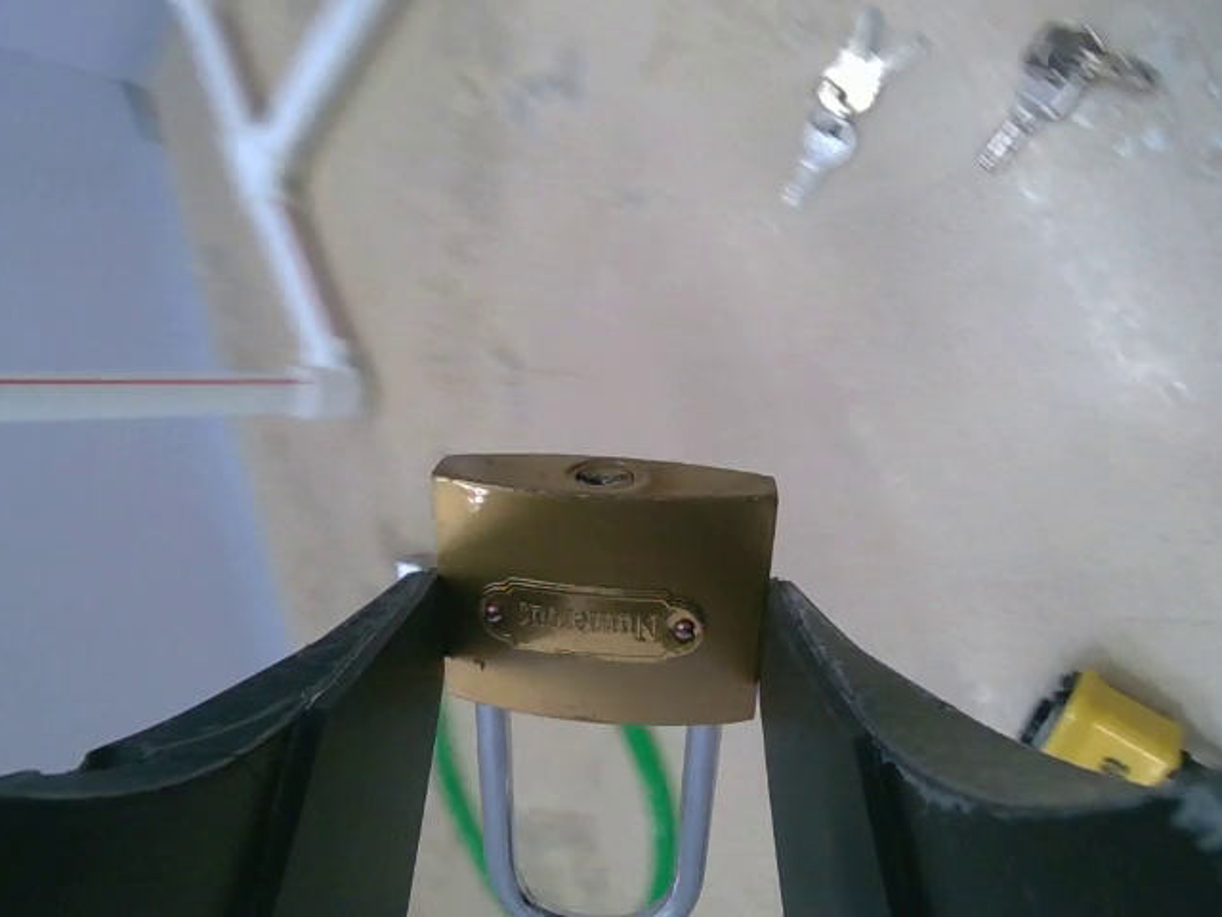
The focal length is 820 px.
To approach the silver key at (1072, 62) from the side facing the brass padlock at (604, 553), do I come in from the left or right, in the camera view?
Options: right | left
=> left
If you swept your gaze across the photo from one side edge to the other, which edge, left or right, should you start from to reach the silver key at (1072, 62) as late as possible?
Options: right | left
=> left
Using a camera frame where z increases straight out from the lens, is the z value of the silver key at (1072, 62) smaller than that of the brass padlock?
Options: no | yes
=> no
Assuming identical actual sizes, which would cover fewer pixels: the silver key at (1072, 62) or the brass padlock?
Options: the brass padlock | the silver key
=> the silver key
